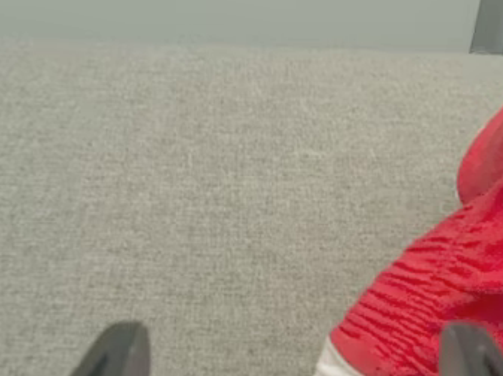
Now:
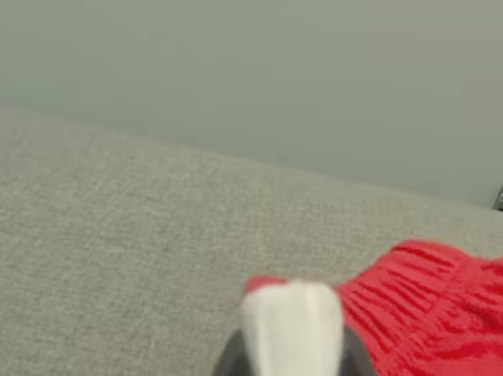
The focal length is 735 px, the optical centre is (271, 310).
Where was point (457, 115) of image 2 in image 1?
[404, 3]
